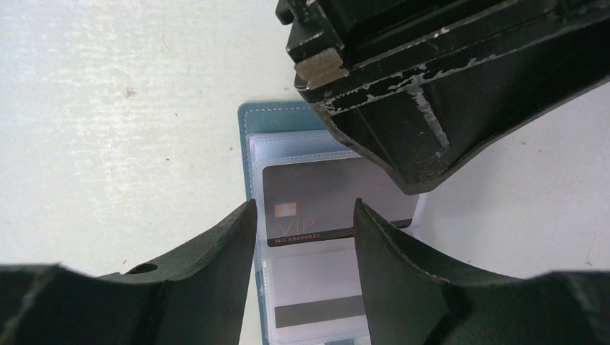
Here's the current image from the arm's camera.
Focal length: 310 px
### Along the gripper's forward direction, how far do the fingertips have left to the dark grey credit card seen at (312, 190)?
0.5 in

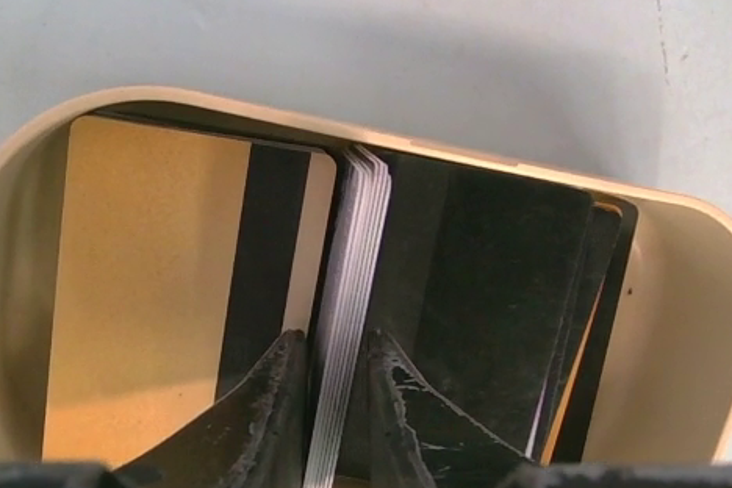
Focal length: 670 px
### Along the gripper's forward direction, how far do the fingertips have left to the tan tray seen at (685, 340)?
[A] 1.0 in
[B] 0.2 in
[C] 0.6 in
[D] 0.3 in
[A] 1.0 in

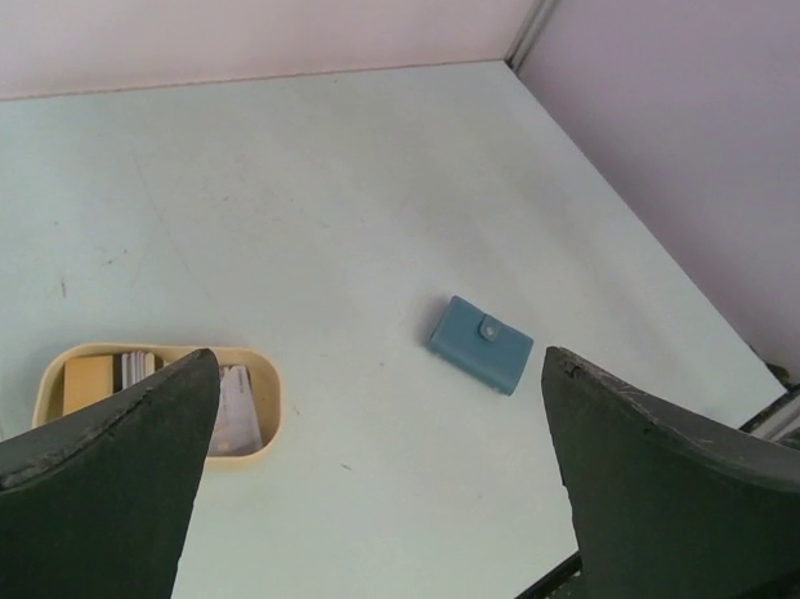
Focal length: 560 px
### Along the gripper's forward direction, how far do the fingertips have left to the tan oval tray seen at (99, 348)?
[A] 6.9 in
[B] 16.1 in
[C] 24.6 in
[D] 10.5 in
[A] 6.9 in

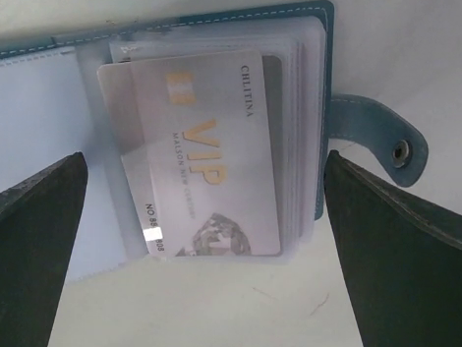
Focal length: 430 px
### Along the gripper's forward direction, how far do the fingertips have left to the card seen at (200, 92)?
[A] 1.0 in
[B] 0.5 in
[B] 0.5 in

